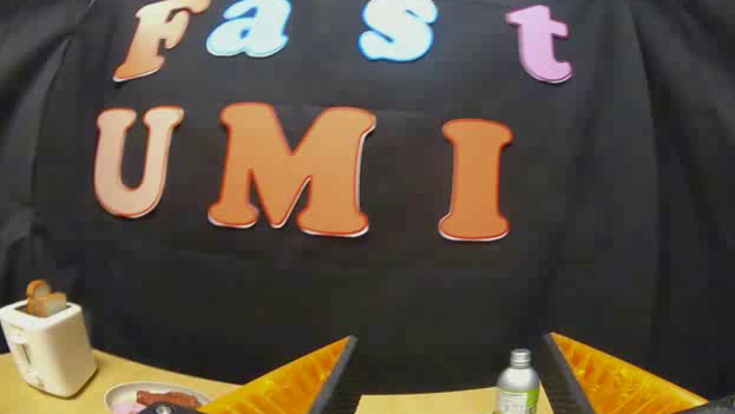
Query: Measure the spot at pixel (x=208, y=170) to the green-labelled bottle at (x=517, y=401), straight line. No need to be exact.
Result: Looks like 30 inches.
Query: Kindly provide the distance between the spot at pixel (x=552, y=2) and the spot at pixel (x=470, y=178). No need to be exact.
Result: Best guess: 24 inches.
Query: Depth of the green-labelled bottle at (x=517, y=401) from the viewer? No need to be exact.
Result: It's about 16 inches away.
